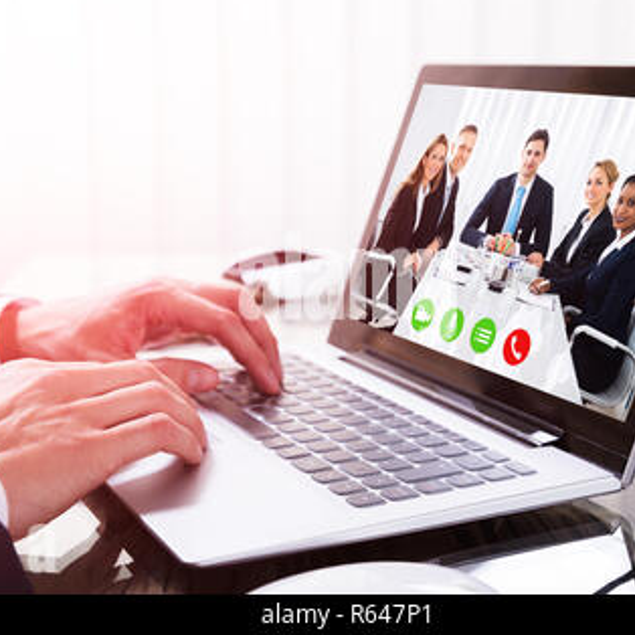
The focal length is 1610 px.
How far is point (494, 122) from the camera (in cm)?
101.3
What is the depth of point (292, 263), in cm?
138.6
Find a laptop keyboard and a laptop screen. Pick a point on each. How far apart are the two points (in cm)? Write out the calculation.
Laptop keyboard: pixel (363, 437), depth: about 88.7 cm
Laptop screen: pixel (547, 233), depth: about 93.3 cm
Difference in the image plane: about 15.7 cm
Depth difference = 93.3 - 88.7 = 4.6 cm
Distance = sqrt(difference in the image plane^2 + depth difference^2) = sqrt(15.7^2 + 4.6^2) = 16.4 cm
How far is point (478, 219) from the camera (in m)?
0.993
